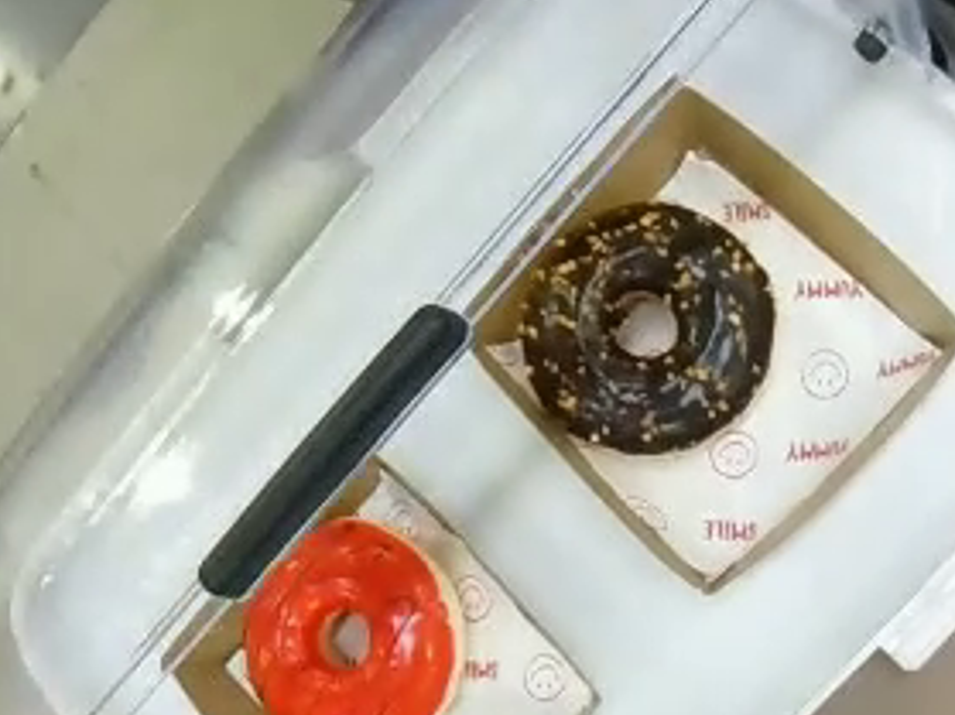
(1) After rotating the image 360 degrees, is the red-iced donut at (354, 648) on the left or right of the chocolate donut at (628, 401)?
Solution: left
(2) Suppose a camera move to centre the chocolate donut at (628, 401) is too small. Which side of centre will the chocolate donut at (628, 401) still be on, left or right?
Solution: right
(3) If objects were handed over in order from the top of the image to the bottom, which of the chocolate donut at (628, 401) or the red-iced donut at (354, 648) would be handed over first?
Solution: the chocolate donut
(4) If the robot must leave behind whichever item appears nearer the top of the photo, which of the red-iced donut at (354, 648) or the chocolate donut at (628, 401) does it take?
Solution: the red-iced donut
